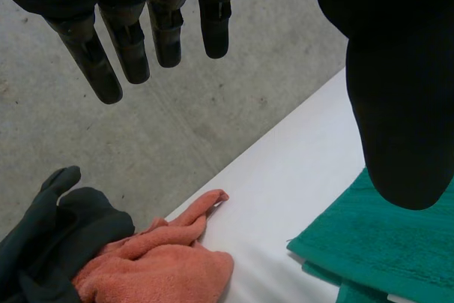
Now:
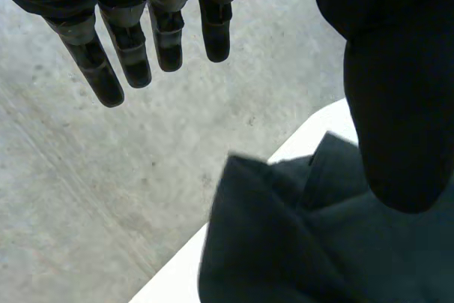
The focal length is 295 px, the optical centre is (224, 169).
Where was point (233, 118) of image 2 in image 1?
[291, 48]
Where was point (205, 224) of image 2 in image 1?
[260, 139]
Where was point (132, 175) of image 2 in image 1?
[203, 94]
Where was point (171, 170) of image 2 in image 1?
[235, 92]
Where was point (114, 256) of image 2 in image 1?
[189, 155]
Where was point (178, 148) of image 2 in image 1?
[241, 73]
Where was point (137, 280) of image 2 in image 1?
[205, 175]
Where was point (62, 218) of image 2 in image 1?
[154, 123]
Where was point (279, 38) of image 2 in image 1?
out of view
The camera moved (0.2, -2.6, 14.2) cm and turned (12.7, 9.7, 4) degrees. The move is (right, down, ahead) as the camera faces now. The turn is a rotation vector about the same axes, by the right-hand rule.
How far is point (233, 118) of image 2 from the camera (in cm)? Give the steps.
Same point in image 1: (291, 48)
Lens distortion: small
With the camera's turn undone = (291, 48) rotated by (-12.7, -9.7, -4) degrees = (232, 119)
Shift in x = 232 - 233 = -1 px, too small to triangulate
Depth ≈ 72.5 cm
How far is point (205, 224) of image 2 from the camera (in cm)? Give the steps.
Same point in image 1: (260, 139)
Lens distortion: small
With the camera's turn undone = (260, 139) rotated by (-12.7, -9.7, -4) degrees = (210, 204)
Shift in y = 204 - 224 = -20 px
Pixels from centre = 204 - 169 = 35 px
Depth = (focal length · move down - pixels from centre · move ahead) / shift = (295 · (-2.6) - 35 · 14.2) / (-20) = (-767 - 497) / (-20) = -1264 / (-20) = 63.2 cm
